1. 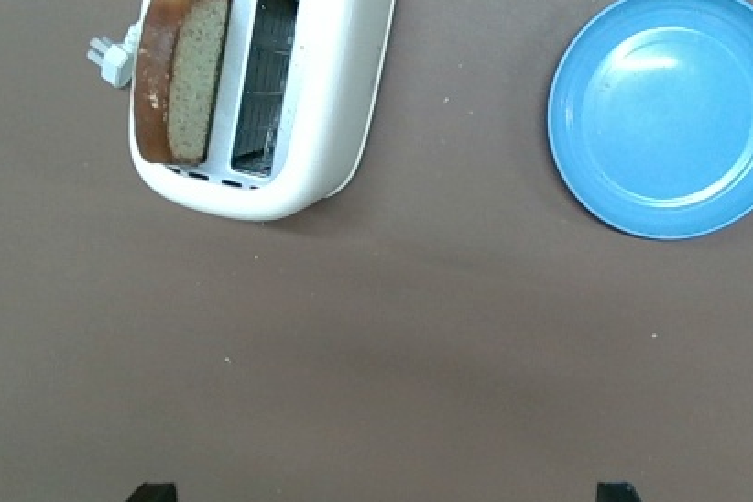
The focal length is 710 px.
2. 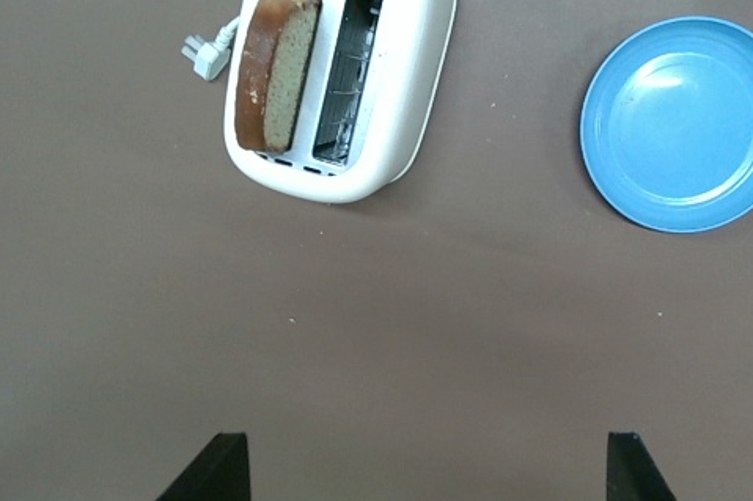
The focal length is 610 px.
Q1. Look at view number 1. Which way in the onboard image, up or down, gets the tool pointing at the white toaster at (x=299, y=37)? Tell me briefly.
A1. In the picture, up.

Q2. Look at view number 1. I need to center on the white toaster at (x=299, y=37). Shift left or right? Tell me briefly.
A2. Hmm, left.

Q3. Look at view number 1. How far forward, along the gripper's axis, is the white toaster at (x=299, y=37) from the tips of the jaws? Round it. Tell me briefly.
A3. Close to 27 cm.

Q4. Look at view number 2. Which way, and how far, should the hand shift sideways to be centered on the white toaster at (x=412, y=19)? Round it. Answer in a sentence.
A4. My estimate is 3 cm left.

